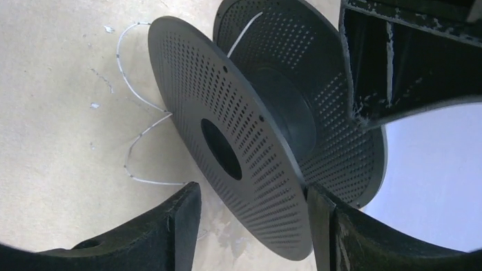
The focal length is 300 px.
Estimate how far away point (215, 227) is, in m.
0.37
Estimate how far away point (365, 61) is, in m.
0.14
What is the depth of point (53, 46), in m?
0.25
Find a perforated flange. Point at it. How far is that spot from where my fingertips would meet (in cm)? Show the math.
Where the fingertips would meet: at (253, 187), depth ≈ 15.0 cm
Perforated flange: at (233, 140), depth ≈ 17.9 cm
Forward = object depth - fingertip depth = 17.9 - 15.0 = 2.9 cm
Right of the fingertips ≈ -1.2 cm
Down from the fingertips ≈ -2.5 cm
Straight-line distance = √(forward² + right² + down²) = √(2.9² + (-1.2)² + (-2.5)²) = 4.0 cm
